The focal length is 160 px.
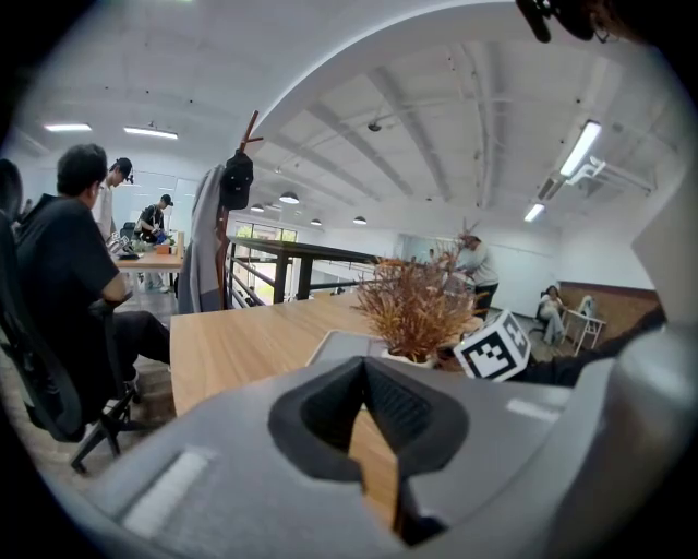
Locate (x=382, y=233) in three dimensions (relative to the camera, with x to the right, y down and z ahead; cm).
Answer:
(98.6, -147.9, 544.0)

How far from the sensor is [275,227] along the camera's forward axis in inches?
210.36

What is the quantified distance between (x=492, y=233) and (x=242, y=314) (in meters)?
5.986

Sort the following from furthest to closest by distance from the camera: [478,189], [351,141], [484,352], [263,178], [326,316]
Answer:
[263,178] > [478,189] > [351,141] > [326,316] > [484,352]

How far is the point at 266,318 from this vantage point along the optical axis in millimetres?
466

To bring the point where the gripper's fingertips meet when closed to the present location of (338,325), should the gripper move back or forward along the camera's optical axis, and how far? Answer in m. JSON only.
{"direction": "forward", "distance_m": 0.409}

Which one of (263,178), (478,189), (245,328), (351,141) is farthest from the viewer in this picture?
(263,178)

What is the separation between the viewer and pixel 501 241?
3.904 meters

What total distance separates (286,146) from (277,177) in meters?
1.423

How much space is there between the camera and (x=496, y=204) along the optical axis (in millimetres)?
3850

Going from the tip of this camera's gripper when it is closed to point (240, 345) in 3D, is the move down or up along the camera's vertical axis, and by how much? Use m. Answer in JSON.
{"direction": "down", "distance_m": 0.102}

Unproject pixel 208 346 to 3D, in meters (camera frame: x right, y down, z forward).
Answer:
(-0.311, 0.151, 0.270)

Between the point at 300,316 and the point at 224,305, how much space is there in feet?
1.685

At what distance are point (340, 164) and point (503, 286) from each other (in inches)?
231.04

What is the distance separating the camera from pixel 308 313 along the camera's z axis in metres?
0.567

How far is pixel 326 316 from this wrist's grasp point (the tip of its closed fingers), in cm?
48.6

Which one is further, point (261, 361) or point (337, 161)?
point (337, 161)

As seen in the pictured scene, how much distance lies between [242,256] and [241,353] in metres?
6.092

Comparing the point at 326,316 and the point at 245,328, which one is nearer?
the point at 245,328

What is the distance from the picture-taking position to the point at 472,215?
4.274 metres

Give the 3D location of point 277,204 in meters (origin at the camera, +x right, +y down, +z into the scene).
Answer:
(-2.572, -2.440, 5.028)

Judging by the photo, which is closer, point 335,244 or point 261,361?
point 261,361

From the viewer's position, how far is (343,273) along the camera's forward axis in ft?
20.307

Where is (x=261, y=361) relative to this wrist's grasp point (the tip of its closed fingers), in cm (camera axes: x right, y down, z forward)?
(-19.2, 11.7, 17.1)

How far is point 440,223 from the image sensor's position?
4.728 metres

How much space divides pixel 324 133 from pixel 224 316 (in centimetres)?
389.5

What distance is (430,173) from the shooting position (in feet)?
11.745
